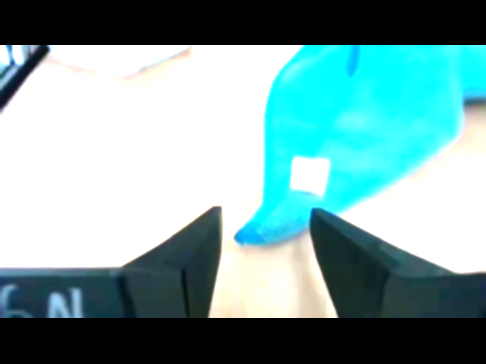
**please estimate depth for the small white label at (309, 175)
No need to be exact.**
12cm

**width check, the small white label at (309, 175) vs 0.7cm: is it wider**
yes

